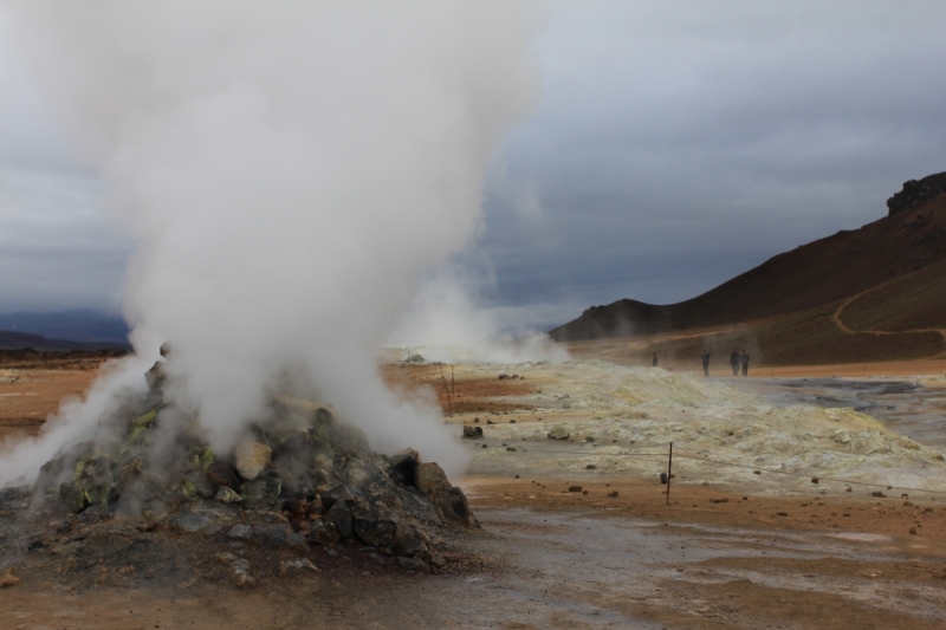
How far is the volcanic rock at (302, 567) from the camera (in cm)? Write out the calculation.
Edge pixels: (279, 571), (315, 565)
Actual size: about 33.5 cm
Apparent size = sqrt((315 - 279)^2 + (571 - 565)^2) = 36 px
Focal length: about 840 px
Distance = focal length * actual size / apparent size = 840 * 33.5 / 36 = 781.7 cm
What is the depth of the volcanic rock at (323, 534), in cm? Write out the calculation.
Edge pixels: (307, 537), (340, 537)
Actual size: about 32.8 cm
Apparent size = 340 - 307 = 33 px
Distance = focal length * actual size / apparent size = 840 * 32.8 / 33 = 834.9 cm
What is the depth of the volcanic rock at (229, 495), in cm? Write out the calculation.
Edge pixels: (216, 492), (241, 500)
Actual size: about 26.4 cm
Apparent size = sqrt((241 - 216)^2 + (500 - 492)^2) = 26 px
Distance = focal length * actual size / apparent size = 840 * 26.4 / 26 = 852.9 cm
